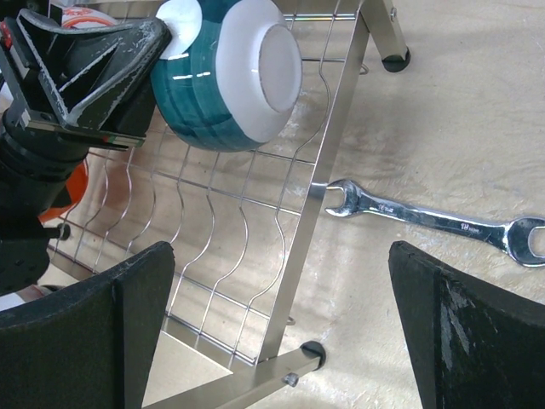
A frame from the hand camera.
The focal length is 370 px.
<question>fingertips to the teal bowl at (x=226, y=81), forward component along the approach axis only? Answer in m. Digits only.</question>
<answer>0.108</answer>
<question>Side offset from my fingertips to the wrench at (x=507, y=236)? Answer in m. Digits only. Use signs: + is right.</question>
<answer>0.157</answer>
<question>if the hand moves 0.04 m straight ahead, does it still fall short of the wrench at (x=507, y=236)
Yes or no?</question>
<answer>yes</answer>
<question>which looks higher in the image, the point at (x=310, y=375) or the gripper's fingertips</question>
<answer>the gripper's fingertips</answer>
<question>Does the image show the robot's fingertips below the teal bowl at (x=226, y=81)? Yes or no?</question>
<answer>yes</answer>
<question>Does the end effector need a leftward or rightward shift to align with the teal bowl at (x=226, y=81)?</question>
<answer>left</answer>
